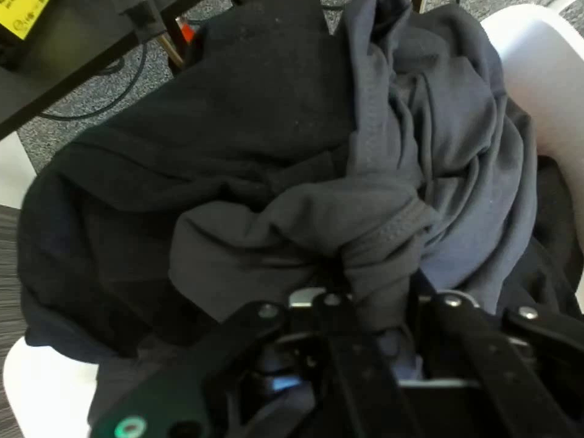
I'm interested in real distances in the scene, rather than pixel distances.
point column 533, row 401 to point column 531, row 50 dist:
24.4 cm.
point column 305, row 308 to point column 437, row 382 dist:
4.0 cm.
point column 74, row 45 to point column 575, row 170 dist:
34.7 cm.
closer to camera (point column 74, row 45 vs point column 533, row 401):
Point column 533, row 401.
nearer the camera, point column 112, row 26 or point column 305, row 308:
Point column 305, row 308.
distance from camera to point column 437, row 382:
9.9 cm.
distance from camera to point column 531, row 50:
26.3 cm.
